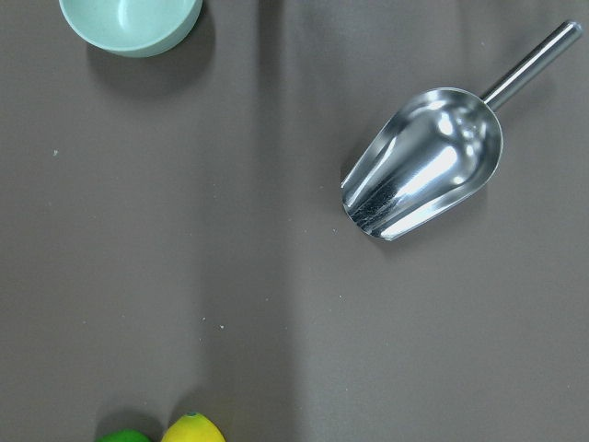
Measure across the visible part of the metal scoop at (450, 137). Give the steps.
Real size: about 24.0 cm
Opposite edges: (361, 227), (567, 21)
Apparent size = sqrt((567 - 361)^2 + (227 - 21)^2) = 291 px
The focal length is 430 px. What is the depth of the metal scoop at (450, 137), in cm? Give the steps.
Distance = focal length * real size / apparent size = 430 * 24.0 / 291 = 35.5 cm
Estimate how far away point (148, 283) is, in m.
0.42
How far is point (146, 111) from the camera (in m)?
0.43
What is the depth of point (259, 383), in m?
0.41
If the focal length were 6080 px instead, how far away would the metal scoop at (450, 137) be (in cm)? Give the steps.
Distance = focal length * real size / apparent size = 6080 * 24.0 / 291 = 501.4 cm
